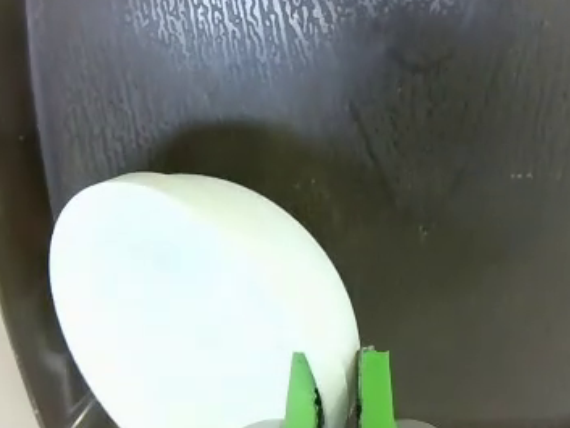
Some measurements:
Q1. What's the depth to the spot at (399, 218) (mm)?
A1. 208 millimetres

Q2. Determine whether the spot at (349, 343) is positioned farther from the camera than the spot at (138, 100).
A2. Nope

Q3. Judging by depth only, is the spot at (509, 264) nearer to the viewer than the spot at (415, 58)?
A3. Nope

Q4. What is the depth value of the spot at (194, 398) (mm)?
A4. 170 millimetres

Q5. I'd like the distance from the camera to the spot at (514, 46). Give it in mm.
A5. 177 millimetres

